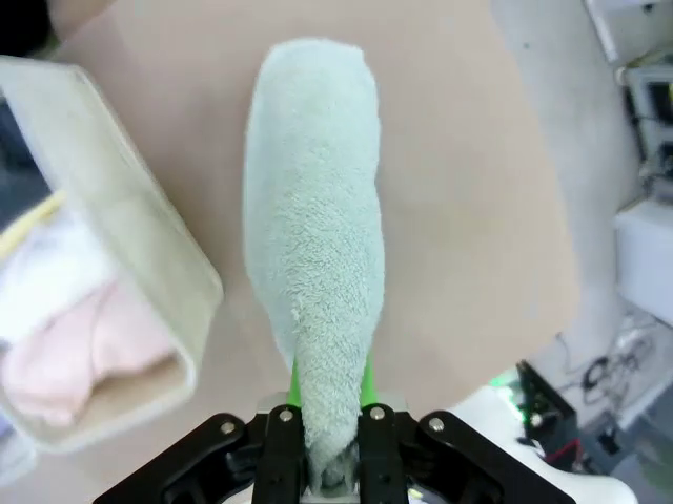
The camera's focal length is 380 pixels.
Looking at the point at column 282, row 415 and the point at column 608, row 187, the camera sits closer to the point at column 282, row 415.
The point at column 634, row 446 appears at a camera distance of 184cm.
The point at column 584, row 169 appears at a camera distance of 140cm.
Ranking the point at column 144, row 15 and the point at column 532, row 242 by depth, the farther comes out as the point at column 532, row 242.
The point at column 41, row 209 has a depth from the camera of 24cm.
